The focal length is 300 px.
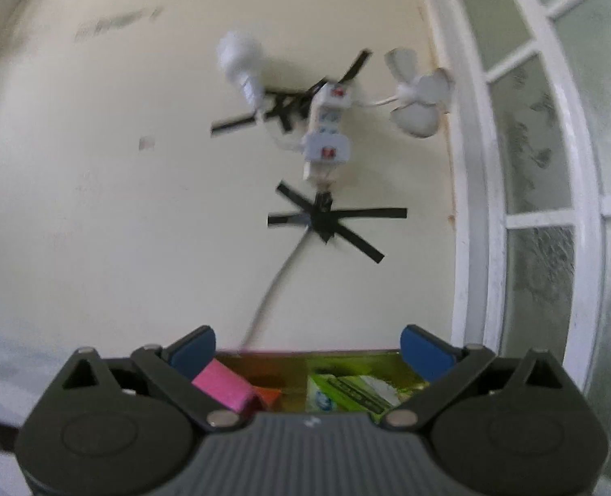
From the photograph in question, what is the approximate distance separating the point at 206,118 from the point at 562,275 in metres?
0.615

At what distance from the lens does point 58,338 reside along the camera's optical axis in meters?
0.402

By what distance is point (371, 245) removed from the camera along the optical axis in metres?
0.500

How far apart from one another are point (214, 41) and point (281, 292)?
0.498 m

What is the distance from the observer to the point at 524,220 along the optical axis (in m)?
0.399

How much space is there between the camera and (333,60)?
50.6 centimetres

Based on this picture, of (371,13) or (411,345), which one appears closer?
(411,345)

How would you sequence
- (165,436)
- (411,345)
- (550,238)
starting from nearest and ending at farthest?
1. (165,436)
2. (411,345)
3. (550,238)

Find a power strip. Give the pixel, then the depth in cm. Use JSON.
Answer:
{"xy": [327, 129], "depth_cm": 45.3}

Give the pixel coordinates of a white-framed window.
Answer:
[548,181]

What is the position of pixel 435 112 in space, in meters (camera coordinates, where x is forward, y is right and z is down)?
(0.364, 0.181, -0.192)

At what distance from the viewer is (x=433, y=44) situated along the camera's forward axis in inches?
20.61

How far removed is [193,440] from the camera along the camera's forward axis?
1.83 inches

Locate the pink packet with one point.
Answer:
(223,384)

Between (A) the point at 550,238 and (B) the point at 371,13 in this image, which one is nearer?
(A) the point at 550,238

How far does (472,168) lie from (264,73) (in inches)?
16.47

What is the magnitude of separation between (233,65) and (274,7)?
0.777 ft

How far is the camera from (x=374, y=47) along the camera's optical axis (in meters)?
0.520

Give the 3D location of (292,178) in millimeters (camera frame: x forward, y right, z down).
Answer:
(485, -21, -114)

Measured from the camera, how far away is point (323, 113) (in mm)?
450
